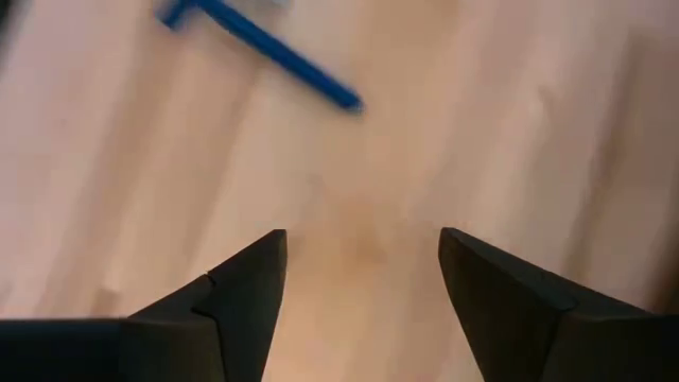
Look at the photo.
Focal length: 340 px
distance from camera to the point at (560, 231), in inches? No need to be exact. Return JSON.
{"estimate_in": 7}

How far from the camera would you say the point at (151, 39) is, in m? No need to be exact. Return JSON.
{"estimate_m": 0.18}

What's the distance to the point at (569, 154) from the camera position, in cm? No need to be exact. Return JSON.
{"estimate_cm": 17}

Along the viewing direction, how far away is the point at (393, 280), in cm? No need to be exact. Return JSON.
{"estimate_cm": 17}

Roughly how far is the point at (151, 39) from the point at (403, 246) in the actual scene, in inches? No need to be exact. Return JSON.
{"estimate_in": 7}

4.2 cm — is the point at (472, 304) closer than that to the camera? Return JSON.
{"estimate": false}

